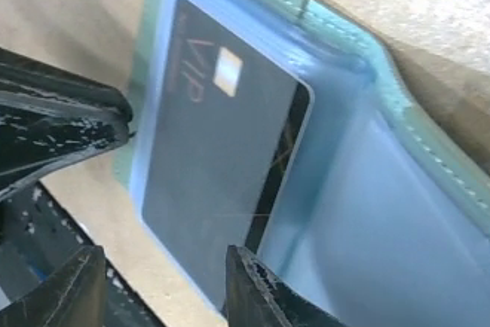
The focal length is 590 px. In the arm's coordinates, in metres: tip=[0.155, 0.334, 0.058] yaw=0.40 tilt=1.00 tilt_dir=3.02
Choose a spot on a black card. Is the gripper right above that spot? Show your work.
Black card: pixel (233, 112)
Where the gripper would land: (238, 228)
Gap right in the picture ≈ -0.003 m
Gap up in the picture ≈ 0.033 m
Picture right, in the arm's axes = (cos(yaw), sin(yaw)) = (cos(0.40), sin(0.40)) = (0.921, 0.389)
Picture up, in the arm's axes = (-sin(yaw), cos(yaw)) = (-0.389, 0.921)
Move = gap right × picture right + gap up × picture up = -0.003 × (0.921, 0.389) + 0.033 × (-0.389, 0.921) = (-0.016, 0.029) m
Target = tip + move = (0.155, 0.334) + (-0.016, 0.029) = (0.139, 0.363) m
Length of the move = √((-0.016)² + 0.029²) = 0.033 m
Lined up (within 0.02 m)? 0.033 ≥ 0.02, so no
